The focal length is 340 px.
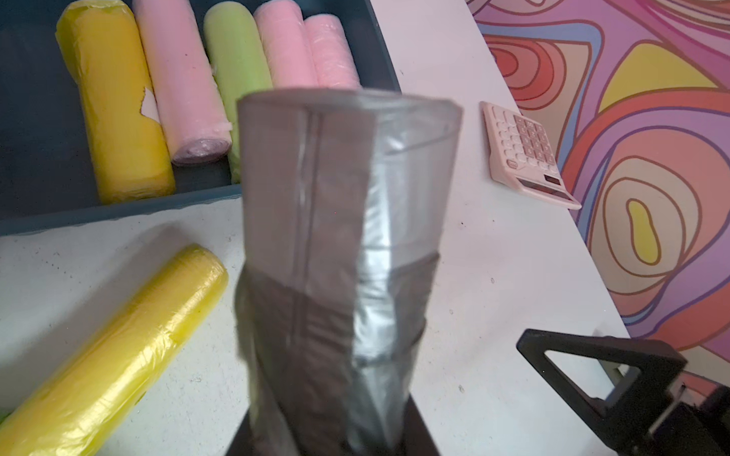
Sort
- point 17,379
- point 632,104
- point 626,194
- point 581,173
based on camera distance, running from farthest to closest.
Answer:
point 581,173
point 626,194
point 632,104
point 17,379

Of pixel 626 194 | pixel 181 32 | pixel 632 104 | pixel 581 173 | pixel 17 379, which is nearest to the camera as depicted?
pixel 17 379

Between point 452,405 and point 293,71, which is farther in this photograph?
point 452,405

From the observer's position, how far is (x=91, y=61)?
21.0cm

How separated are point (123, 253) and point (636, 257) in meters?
0.672

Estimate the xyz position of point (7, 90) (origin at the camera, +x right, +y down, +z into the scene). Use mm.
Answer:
(-265, -95, 211)

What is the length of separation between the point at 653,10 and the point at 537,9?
0.470 ft

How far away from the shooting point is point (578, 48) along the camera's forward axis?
1.721 feet

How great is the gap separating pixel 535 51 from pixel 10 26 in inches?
25.94

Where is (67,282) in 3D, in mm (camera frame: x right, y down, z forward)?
(-208, 36, 215)

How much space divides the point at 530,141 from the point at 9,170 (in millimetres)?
573

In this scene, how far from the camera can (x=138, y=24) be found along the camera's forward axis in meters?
0.236

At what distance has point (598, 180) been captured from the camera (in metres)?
0.568

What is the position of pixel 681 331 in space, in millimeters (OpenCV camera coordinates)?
(447, 136, 562)

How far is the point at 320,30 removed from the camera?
0.324 m

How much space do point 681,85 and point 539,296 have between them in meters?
0.300

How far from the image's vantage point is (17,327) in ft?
0.647

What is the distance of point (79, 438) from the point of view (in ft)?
0.567

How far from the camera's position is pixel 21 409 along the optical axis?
0.549ft

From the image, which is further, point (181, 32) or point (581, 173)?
point (581, 173)

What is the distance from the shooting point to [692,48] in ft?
1.447

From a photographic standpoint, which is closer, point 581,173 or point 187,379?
point 187,379

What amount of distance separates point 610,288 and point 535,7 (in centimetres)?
43.9
